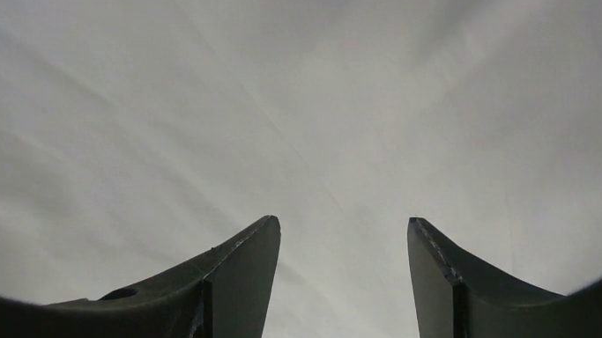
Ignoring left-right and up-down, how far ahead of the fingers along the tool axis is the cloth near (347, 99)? 9.3cm
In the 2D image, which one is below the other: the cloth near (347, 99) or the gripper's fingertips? the gripper's fingertips
